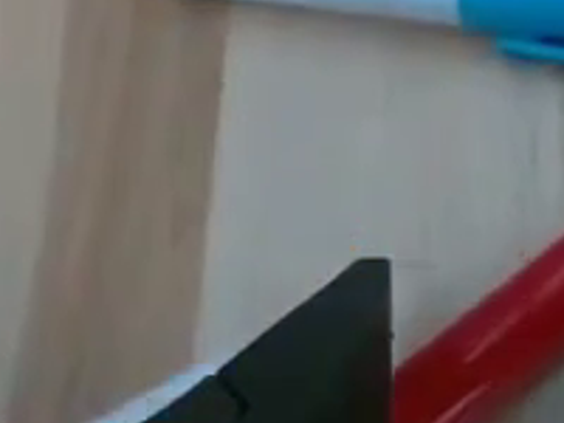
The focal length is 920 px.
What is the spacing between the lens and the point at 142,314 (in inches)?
5.36

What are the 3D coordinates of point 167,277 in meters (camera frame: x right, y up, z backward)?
(-0.016, -0.009, -0.136)

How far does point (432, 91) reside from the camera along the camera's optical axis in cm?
12.9

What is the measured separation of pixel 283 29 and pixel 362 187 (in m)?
0.029

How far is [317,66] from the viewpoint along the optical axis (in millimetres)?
137

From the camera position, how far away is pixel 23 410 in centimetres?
13.9

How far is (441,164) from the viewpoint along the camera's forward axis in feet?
0.414

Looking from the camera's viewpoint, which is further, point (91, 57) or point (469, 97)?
point (91, 57)

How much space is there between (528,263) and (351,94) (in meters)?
0.037

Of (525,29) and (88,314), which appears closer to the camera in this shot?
(525,29)

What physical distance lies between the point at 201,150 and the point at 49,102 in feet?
0.094

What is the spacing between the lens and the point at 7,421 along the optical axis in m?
0.139

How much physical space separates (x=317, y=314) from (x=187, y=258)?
0.162 feet

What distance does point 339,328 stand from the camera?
86 millimetres

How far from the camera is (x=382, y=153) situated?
0.130 meters

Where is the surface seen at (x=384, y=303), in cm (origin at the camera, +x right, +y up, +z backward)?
(1.1, -0.9, -9.5)
